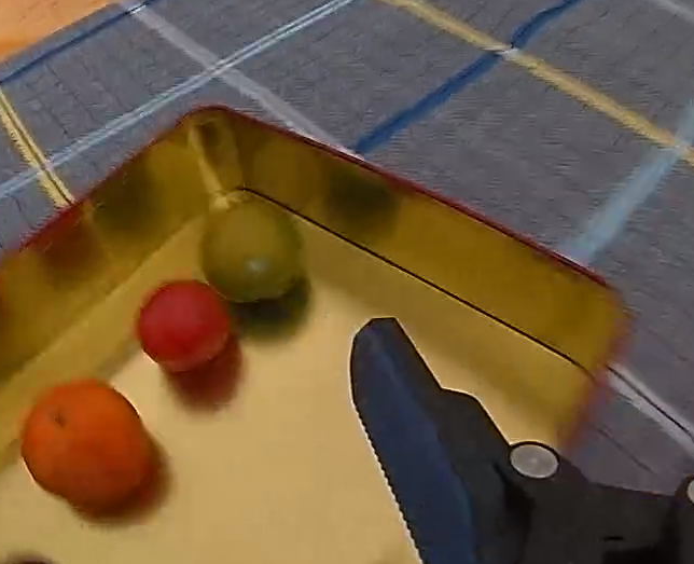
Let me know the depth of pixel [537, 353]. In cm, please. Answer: 22.5 cm
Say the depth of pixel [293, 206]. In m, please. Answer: 0.264 m
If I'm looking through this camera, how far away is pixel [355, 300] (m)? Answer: 0.246 m
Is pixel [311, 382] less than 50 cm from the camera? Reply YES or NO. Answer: YES
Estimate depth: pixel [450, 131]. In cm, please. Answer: 29.4 cm
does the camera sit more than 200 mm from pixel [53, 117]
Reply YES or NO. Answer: YES
